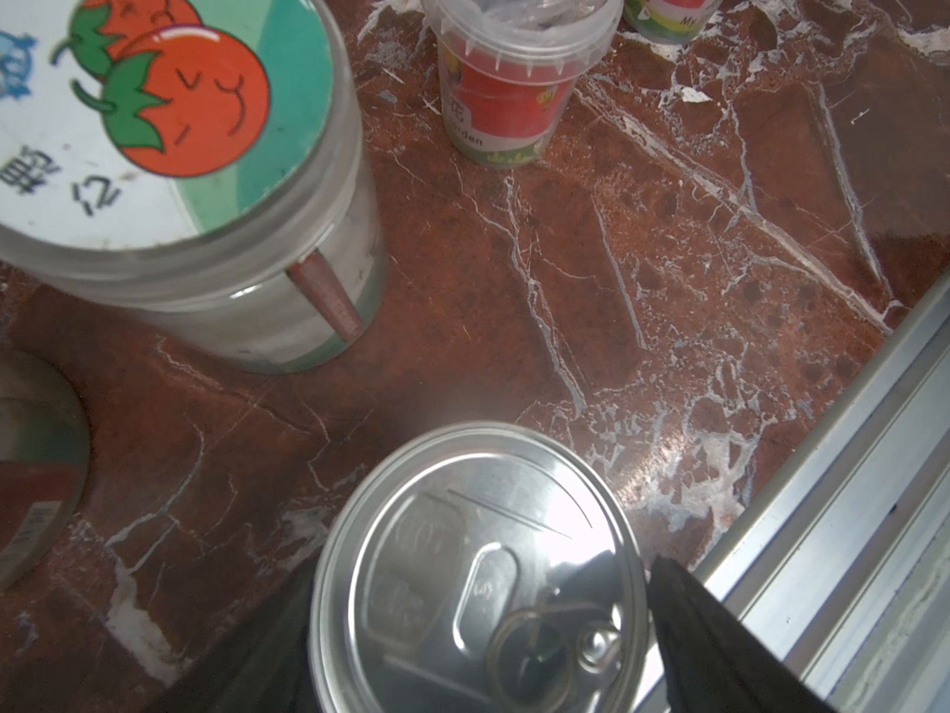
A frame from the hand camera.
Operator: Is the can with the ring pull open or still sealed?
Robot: The can is still sealed, with its ring pull lying flat on the lid.
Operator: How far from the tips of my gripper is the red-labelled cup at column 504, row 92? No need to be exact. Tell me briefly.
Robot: 143 mm from the fingertips.
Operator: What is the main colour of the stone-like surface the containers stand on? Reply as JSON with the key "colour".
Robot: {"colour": "reddish-brown"}
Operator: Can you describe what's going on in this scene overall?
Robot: Several containers stand on a veined, marble-like surface, including a tub with smiling cartoon tomatoes on its lid and a small cup with a clear lid. A shiny metal can sits at the front between dark shapes that look like gripper fingers. A ridged metal rail runs diagonally along the right side.
